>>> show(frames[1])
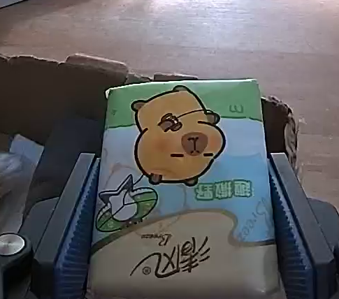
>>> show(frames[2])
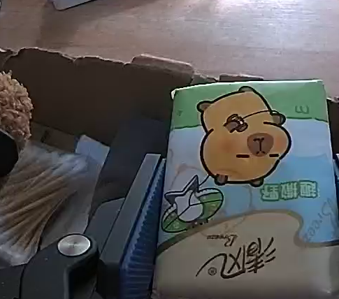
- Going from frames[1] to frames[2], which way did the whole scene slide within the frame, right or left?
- Right.
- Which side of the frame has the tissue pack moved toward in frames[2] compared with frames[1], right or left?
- Right.
